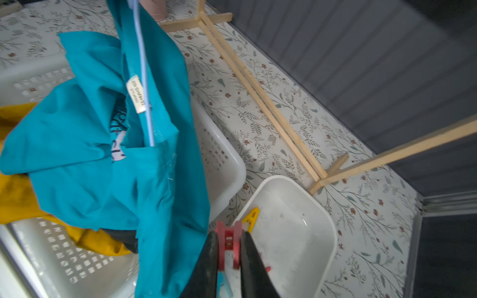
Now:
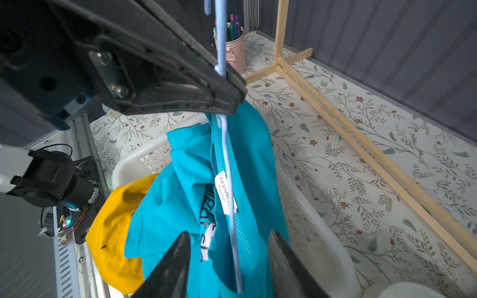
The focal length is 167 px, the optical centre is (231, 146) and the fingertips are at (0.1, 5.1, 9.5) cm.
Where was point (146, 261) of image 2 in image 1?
[37, 176]
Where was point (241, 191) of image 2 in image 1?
[154, 94]
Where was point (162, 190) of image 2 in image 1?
[57, 98]
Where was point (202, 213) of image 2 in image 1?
[112, 123]
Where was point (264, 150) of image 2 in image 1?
[179, 75]
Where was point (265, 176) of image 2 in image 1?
[179, 96]
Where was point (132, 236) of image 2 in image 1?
[10, 151]
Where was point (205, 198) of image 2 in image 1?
[116, 111]
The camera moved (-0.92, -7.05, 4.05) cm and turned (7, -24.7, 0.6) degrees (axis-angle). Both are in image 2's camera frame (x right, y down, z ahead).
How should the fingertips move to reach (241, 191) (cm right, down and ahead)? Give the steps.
In image 1: (154, 94)
Lens distortion: small, but non-square pixels can throw off triangulation
Estimated depth ≈ 16.6 cm
Right of the camera ≈ 1.0 cm
Down from the camera ≈ 4.2 cm
From the fingertips = (right, down, depth) − fingertips = (1.0, 4.2, 16.6) − (0.1, 5.1, 9.5) = (0.9, -0.9, 7.1) cm
Between the fingers? no
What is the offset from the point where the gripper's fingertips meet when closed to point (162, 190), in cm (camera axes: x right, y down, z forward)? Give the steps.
In image 1: (57, 98)
Lens distortion: small, but non-square pixels can throw off triangulation
Estimated depth ≈ 21.3 cm
Right of the camera ≈ -8.8 cm
Down from the camera ≈ 5.3 cm
From the fingertips = (right, down, depth) − fingertips = (-8.8, 5.3, 21.3) − (0.1, 5.1, 9.5) = (-8.9, 0.2, 11.8) cm
Between the fingers? no
